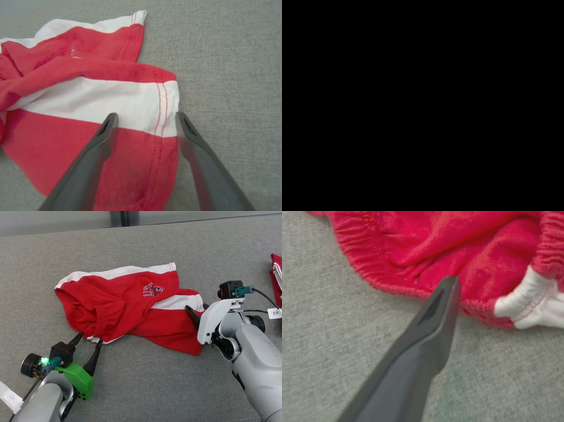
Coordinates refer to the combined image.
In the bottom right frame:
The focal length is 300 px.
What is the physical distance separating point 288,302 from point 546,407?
0.117 metres

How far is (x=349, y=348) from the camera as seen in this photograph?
0.130 meters

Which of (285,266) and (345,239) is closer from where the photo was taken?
(345,239)

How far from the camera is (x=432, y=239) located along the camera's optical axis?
123mm

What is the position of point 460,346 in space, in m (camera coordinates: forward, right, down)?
(0.118, 0.015, 0.012)

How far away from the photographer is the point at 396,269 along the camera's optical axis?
13.1cm

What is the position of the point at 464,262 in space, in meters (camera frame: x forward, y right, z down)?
(0.122, 0.017, -0.022)

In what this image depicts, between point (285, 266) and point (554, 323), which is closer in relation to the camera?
point (554, 323)

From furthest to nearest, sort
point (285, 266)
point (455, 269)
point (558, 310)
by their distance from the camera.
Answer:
1. point (285, 266)
2. point (455, 269)
3. point (558, 310)

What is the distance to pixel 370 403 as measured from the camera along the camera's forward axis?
0.070 m

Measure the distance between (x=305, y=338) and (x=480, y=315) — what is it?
2.85 inches

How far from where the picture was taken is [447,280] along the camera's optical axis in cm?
10.0

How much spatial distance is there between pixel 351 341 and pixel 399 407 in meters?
0.065

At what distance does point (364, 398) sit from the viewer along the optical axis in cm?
7.2

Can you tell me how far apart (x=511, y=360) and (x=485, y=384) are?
1.3cm

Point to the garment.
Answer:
(543, 213)

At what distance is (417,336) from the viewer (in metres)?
0.083

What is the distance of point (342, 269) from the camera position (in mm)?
150
